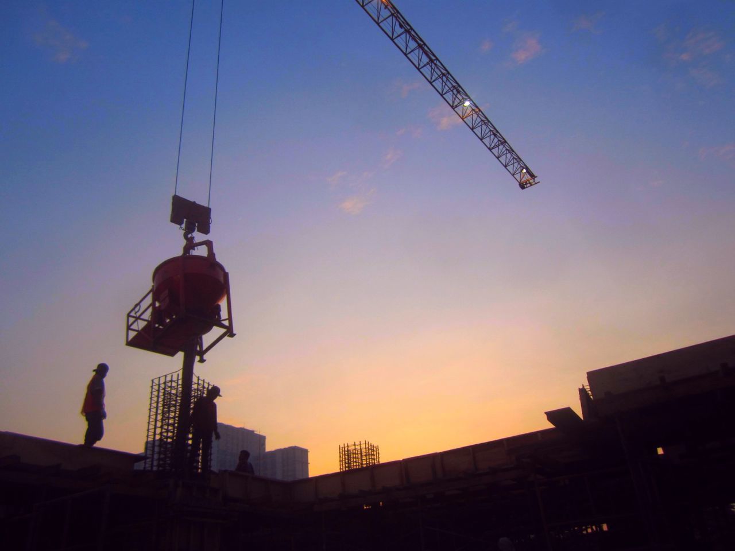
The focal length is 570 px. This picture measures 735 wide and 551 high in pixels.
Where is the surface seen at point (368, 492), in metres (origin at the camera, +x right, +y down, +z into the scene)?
(0.02, 5.89, 15.56)

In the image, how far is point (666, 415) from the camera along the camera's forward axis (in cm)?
1220

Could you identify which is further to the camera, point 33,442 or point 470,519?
point 470,519

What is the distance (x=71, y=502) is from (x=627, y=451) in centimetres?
1175

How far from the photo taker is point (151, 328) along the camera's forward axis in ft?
56.2

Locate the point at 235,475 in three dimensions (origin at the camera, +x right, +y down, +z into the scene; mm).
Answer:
(-4053, 6128, 17594)

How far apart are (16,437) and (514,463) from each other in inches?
471

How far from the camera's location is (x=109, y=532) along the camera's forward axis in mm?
13281

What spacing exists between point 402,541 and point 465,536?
129 inches

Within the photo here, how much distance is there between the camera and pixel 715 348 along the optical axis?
1633cm

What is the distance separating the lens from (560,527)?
15805 mm

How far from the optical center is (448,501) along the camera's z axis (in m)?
16.1

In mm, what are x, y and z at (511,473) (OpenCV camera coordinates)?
(3386, 4670, 13523)

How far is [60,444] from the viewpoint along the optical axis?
42.8 ft

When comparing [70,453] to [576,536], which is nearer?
[70,453]

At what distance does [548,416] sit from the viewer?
1168 centimetres

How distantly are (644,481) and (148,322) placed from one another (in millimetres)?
13950

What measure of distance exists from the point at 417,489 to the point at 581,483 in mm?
4701

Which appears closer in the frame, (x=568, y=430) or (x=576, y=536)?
(x=568, y=430)

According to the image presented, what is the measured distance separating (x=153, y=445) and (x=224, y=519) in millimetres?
6692

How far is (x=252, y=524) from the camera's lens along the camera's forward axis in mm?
16734
